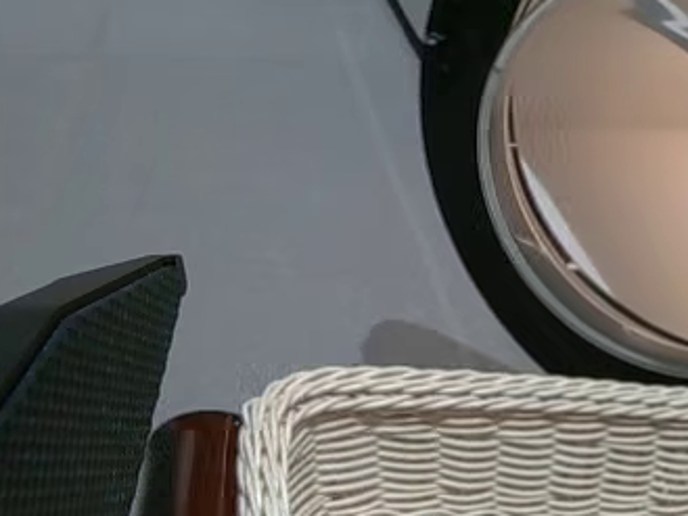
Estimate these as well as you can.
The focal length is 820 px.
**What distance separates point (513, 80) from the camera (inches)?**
About 18.5 inches.

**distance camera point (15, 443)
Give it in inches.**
About 3.0 inches.

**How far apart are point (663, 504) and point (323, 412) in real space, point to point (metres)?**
About 0.171 metres.

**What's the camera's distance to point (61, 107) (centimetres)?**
About 130.5 centimetres.

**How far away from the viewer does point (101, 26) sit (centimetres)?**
About 156.6 centimetres.

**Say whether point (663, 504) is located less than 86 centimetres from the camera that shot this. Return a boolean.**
True

